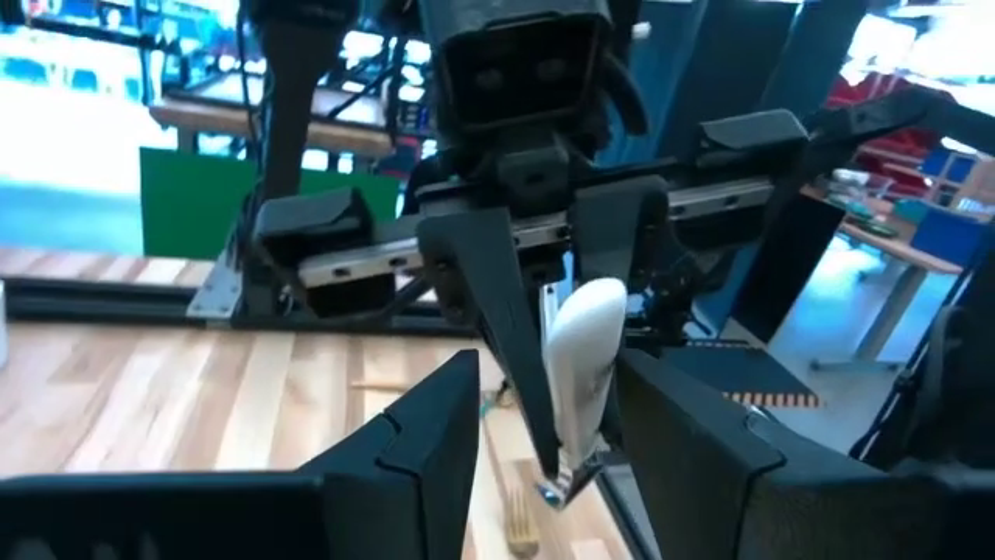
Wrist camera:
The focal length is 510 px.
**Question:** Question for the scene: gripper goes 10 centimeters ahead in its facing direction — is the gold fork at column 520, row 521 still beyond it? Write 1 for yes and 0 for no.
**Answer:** 1

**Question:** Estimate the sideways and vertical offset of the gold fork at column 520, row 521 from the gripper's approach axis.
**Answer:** right 0.5 centimeters / down 30.2 centimeters

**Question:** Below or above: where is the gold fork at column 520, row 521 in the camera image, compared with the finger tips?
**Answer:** below

